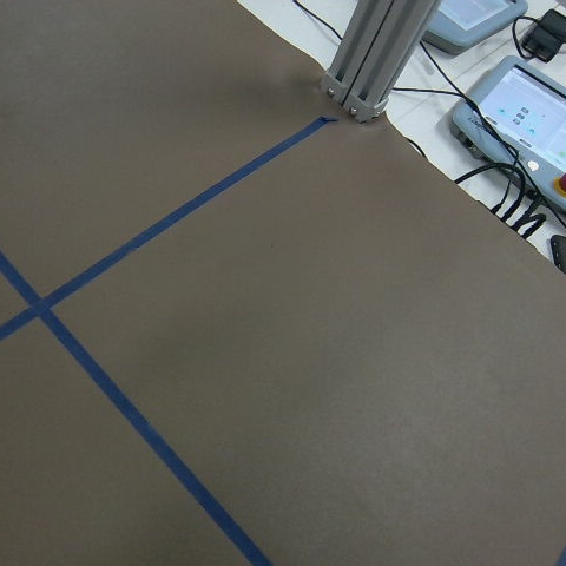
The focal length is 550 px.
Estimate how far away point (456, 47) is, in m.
0.839
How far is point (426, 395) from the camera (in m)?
0.437
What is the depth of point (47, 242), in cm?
43.7
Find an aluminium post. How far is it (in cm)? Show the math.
Position in the image: (375, 53)
Opposite edges: (346, 31), (406, 64)
Apparent size = √((406 - 346)² + (64 - 31)²) = 68 px
True size ≈ 6.6 cm
Depth = focal length × true size / apparent size = 550 × 6.6 / 68 = 53.4 cm
